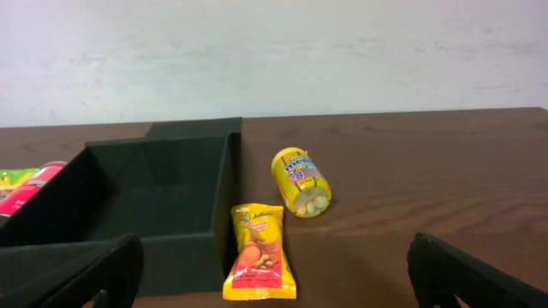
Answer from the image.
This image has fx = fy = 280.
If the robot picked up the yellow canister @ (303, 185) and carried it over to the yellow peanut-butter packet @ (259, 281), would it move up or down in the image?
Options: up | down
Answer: down
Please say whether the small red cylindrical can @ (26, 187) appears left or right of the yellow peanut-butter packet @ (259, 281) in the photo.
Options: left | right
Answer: left
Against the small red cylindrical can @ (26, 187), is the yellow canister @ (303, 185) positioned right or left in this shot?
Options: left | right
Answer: right
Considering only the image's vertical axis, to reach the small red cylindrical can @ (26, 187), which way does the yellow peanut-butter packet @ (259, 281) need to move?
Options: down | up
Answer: up
